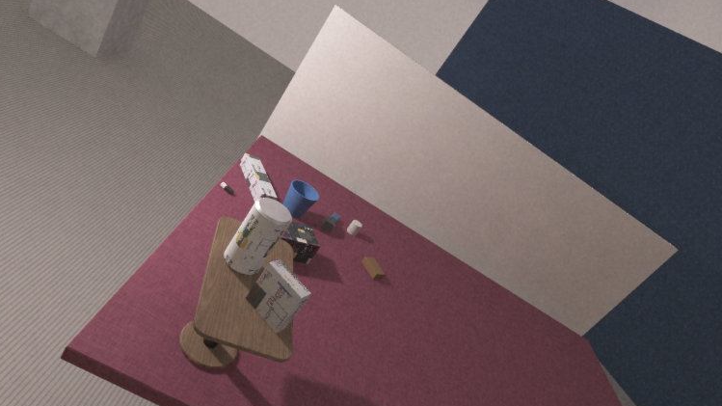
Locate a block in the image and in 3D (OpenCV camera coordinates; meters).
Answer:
(373, 268), at (0.036, 0.190, 1.395)

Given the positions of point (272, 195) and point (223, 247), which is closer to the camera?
point (223, 247)

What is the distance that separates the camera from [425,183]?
5.999 ft

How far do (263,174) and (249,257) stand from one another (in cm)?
67.1

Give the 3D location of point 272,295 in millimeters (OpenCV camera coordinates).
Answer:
(-135, 141, 737)

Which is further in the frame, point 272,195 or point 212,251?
point 272,195

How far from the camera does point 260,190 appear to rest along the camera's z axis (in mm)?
1341

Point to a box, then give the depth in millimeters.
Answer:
(256, 177), 1382 millimeters

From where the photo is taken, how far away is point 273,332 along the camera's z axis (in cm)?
74.1

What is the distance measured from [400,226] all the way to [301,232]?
652mm

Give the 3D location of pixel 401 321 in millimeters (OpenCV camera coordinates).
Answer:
(110, 322, 1300)

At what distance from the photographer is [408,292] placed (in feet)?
4.746

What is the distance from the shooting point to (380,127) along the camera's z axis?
1752mm

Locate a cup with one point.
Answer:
(298, 201)

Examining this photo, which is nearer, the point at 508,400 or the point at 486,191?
the point at 508,400

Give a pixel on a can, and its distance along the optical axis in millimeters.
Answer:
[257, 236], 767 millimeters

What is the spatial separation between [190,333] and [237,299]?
0.585 ft

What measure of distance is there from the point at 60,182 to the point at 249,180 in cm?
119.1

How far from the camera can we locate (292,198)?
1373 mm

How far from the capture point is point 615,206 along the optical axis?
1.809 m

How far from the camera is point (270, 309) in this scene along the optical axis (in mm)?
741
